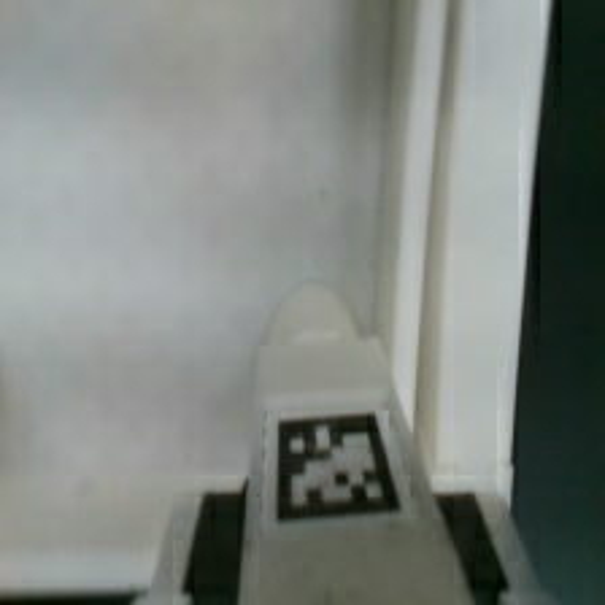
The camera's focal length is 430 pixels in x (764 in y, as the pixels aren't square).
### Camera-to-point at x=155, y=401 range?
139 mm

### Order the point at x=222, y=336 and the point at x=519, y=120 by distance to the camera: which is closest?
the point at x=519, y=120

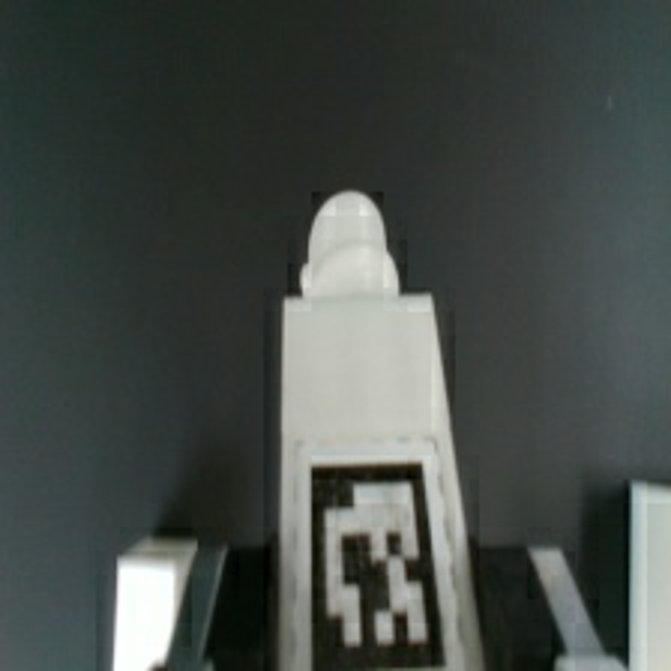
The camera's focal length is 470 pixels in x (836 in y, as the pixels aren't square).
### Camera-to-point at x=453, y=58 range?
215 mm

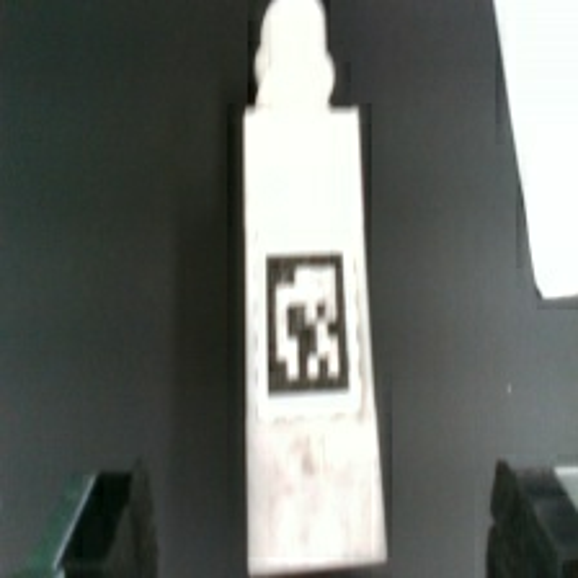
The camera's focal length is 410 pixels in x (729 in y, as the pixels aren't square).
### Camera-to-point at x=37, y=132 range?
134 mm

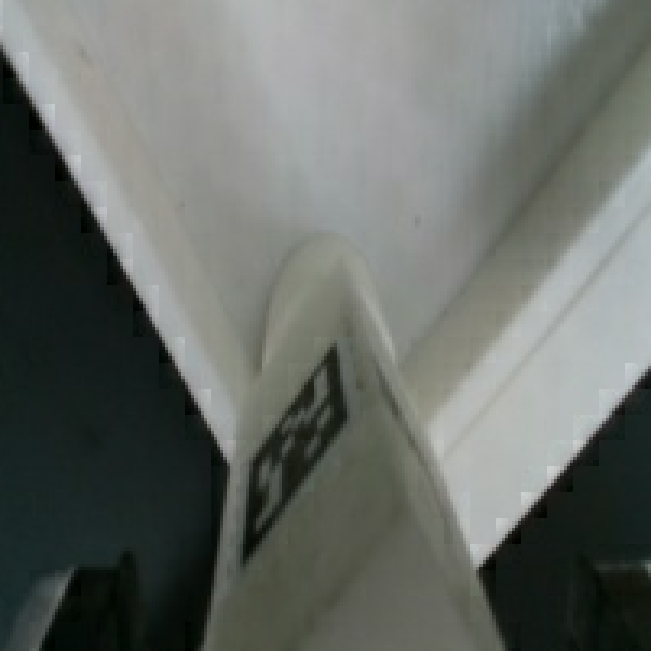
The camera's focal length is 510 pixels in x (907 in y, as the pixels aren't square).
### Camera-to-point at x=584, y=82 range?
142 mm

